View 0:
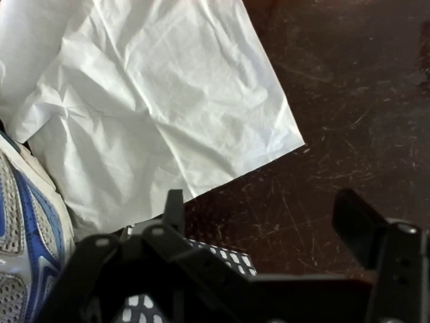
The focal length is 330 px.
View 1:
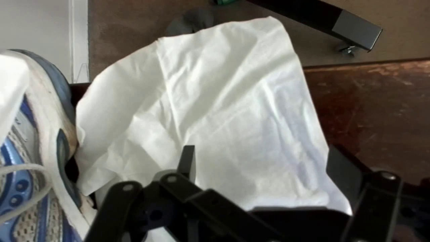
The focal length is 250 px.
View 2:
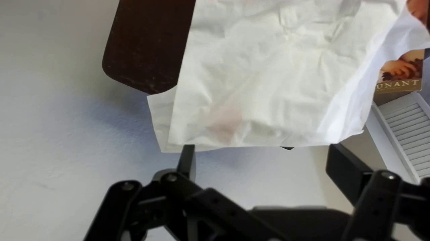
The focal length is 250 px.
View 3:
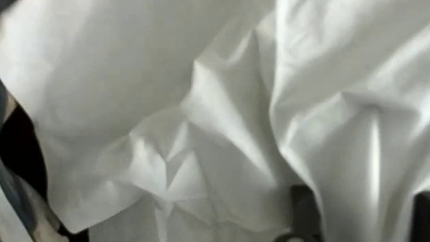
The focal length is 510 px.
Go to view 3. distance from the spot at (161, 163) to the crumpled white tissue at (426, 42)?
88 mm
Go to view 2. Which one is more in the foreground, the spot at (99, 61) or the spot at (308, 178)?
the spot at (99, 61)
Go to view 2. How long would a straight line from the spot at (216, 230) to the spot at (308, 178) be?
1110 mm
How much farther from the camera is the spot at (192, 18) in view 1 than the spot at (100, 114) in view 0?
699 mm
